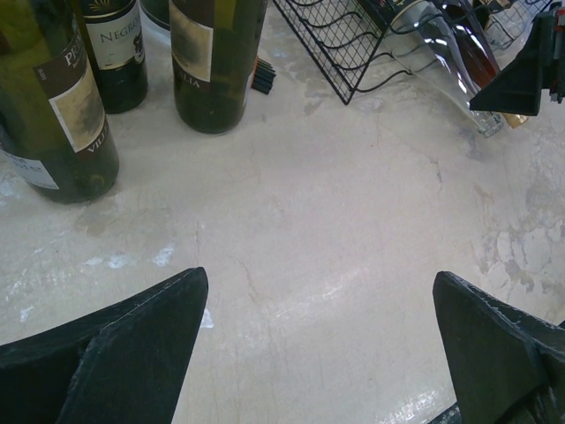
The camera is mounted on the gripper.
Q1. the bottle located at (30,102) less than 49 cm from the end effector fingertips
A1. Yes.

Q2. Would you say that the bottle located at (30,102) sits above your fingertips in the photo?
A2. Yes.

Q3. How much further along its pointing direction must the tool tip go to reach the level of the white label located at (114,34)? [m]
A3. Approx. 0.23 m.

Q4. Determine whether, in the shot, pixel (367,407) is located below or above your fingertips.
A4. Below.

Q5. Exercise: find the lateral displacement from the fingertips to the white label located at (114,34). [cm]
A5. Left by 17 cm.

